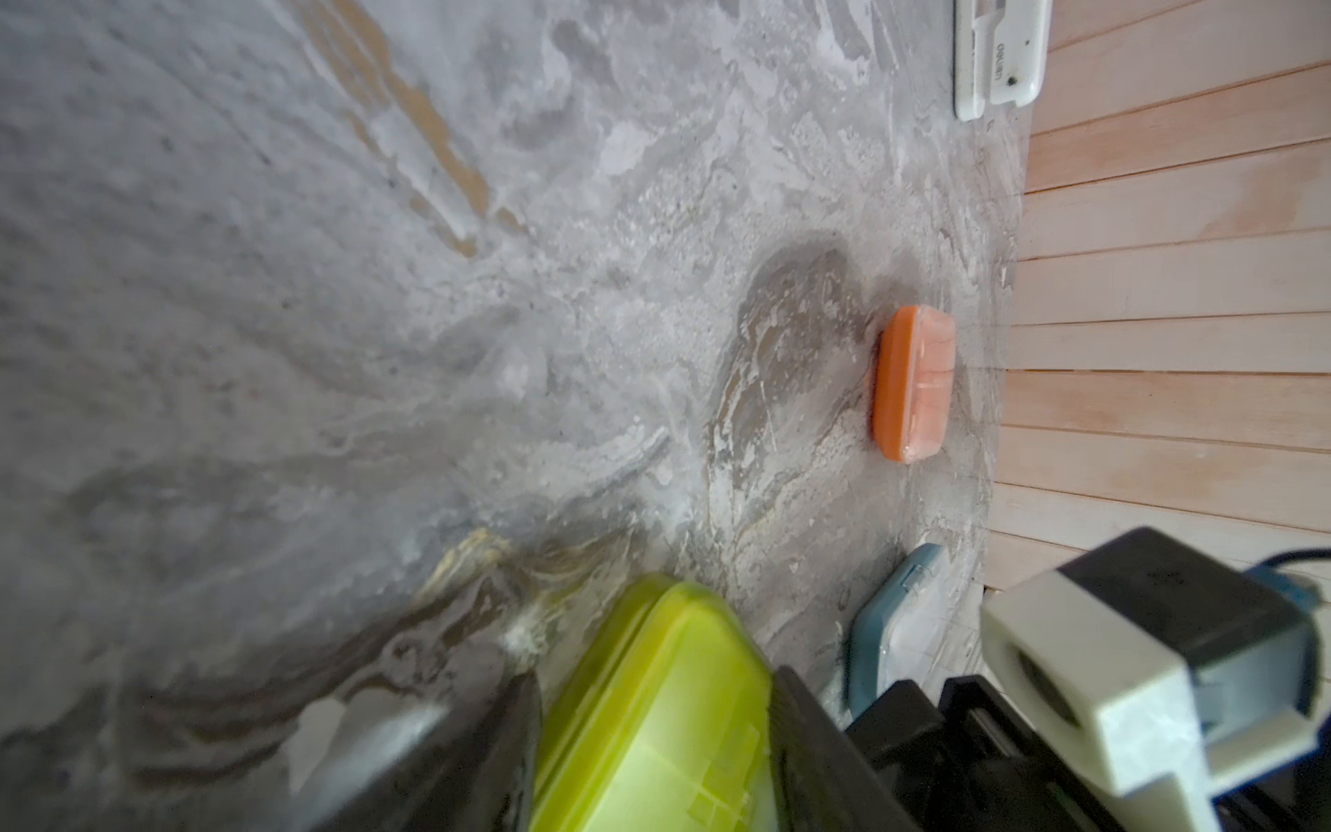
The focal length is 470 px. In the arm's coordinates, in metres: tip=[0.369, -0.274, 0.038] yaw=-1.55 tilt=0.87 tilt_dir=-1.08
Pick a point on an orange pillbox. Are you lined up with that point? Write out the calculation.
Orange pillbox: pixel (917, 359)
Where the gripper would land, going straight down: (638, 679)
Gap right in the picture ≈ 0.171 m
Gap up in the picture ≈ 0.063 m
Picture right, in the arm's axes = (cos(yaw), sin(yaw)) = (cos(-1.55), sin(-1.55)) = (0.021, -1.000)
Picture up, in the arm's axes = (-sin(yaw), cos(yaw)) = (1.000, 0.021)
Move = gap right * picture right + gap up * picture up = 0.171 * (0.021, -1.000) + 0.063 * (1.000, 0.021) = (0.067, -0.170) m
New position = tip + move = (0.369, -0.274) + (0.067, -0.170) = (0.436, -0.444) m
Distance to move = sqrt(0.067^2 + (-0.170)^2) = 0.183 m
Lined up (within 0.02 m)? 0.183 >= 0.02, so no
